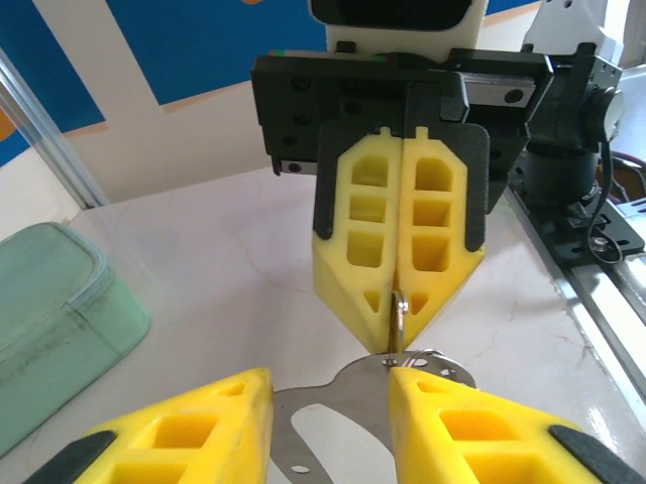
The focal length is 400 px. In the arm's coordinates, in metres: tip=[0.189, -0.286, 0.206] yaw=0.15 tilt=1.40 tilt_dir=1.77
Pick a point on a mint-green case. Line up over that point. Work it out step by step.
Mint-green case: pixel (51, 323)
Spot straight below the gripper: below the image
Offset right in the image ≈ -0.285 m
Offset up in the image ≈ 0.185 m
Image right, in the arm's axes = (cos(yaw), sin(yaw)) = (cos(0.15), sin(0.15)) = (0.989, 0.149)
Image up, in the arm's axes = (-sin(yaw), cos(yaw)) = (-0.149, 0.989)
Move = offset right × image right + offset up × image up = -0.285 × (0.989, 0.149) + 0.185 × (-0.149, 0.989) = (-0.309, 0.140) m
Target = tip + move = (0.189, -0.286) + (-0.309, 0.140) = (-0.120, -0.146) m
Length of the move = √((-0.309)² + 0.140²) = 0.339 m
Already lined up (within 0.02 m)? 0.339 ≥ 0.02, so no
